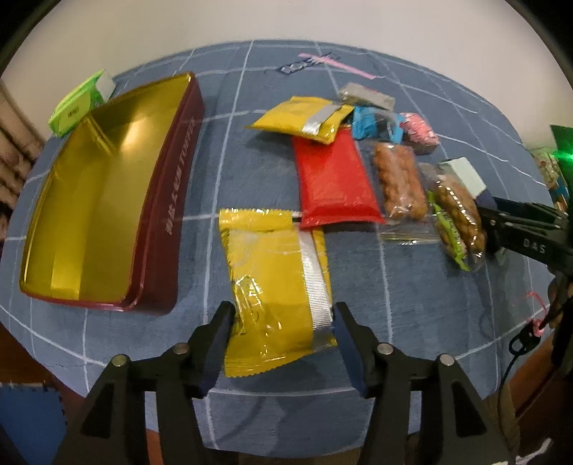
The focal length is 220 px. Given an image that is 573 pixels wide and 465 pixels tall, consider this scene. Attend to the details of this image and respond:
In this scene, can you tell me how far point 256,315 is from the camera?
106 millimetres

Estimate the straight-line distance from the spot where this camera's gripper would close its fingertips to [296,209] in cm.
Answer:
7.1

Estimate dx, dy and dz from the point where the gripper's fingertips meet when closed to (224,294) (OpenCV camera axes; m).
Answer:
(-0.038, -0.003, 0.009)

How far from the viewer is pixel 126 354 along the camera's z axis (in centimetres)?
12.0

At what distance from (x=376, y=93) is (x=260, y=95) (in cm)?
13.3

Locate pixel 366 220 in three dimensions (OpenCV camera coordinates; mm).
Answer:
(58, -19, 145)

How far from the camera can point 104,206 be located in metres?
0.162

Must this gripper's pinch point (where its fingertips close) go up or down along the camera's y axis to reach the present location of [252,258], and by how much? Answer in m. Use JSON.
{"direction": "up", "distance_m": 0.029}

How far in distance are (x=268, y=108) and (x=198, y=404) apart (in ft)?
0.898

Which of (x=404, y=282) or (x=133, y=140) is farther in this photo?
(x=133, y=140)

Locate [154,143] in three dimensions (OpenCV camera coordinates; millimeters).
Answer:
(-137, -111, 187)

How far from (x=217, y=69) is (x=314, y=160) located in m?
0.251

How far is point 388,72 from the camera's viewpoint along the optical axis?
10.15 inches

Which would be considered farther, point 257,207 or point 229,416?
point 257,207

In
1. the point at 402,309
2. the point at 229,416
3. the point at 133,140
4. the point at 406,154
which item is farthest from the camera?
the point at 133,140

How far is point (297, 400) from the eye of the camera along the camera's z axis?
114 millimetres

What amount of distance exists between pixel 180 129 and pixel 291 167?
0.098 metres

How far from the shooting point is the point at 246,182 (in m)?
0.169

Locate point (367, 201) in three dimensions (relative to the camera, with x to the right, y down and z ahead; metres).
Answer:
(0.061, -0.032, 0.148)

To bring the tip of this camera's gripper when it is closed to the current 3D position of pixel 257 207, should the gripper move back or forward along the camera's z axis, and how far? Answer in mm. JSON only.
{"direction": "forward", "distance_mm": 31}

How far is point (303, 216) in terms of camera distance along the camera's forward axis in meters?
0.149

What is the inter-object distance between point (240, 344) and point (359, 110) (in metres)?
0.229

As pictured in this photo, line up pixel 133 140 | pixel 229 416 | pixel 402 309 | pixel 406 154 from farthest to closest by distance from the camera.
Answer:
pixel 133 140, pixel 406 154, pixel 402 309, pixel 229 416

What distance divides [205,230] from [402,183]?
0.157m

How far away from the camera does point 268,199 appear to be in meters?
0.164

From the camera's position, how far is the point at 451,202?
140mm

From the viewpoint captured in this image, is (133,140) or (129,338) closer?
(129,338)
